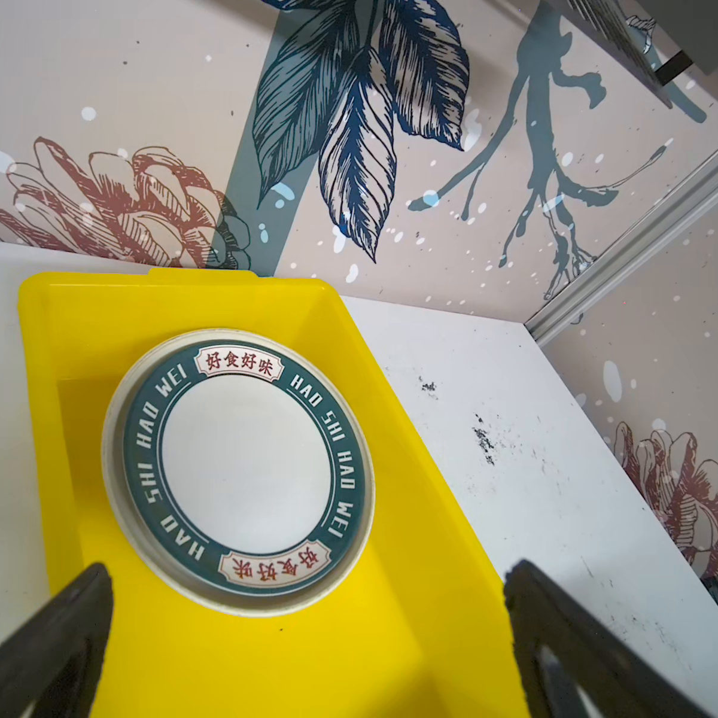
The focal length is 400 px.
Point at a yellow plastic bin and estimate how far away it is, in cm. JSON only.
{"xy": [403, 644], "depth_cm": 30.9}
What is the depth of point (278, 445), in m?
0.308
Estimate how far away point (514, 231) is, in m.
0.596
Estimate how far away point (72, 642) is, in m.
0.079
